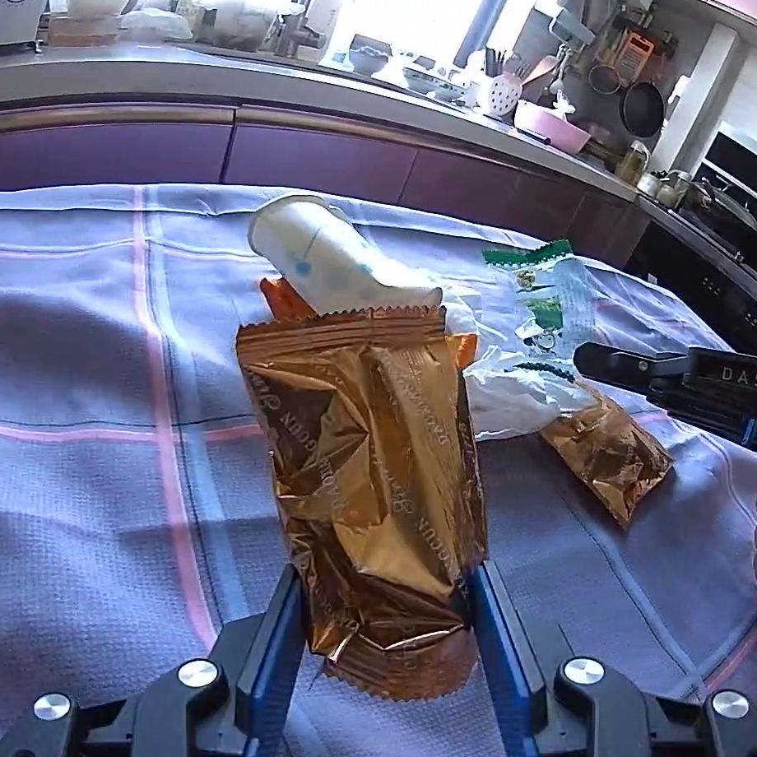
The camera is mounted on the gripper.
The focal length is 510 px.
(1) How wide does the gold foil wrapper near (357, 397) measure, in inches? Answer in JSON.
Solution: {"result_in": 1.9}
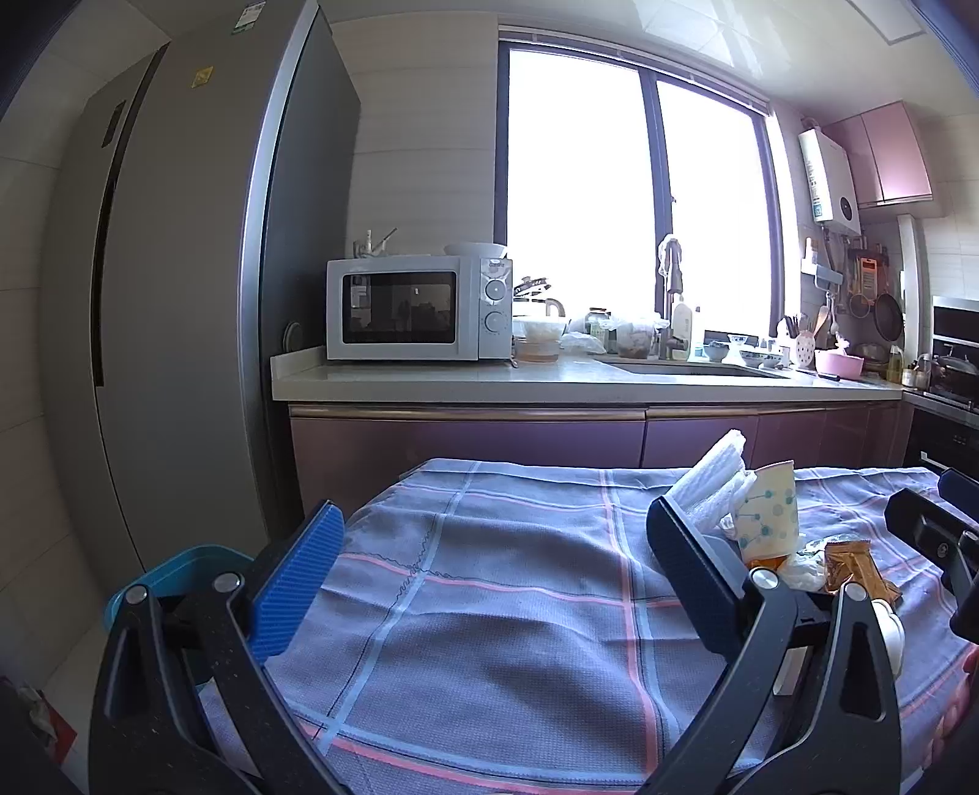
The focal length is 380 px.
(2) How wide does the microwave near (389, 307) measure, in inches? Answer in JSON.
Solution: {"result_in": 9.7}
